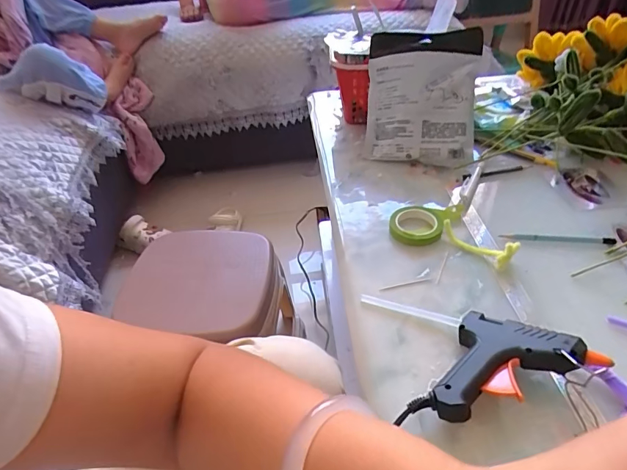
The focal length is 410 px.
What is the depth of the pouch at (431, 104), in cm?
61.0
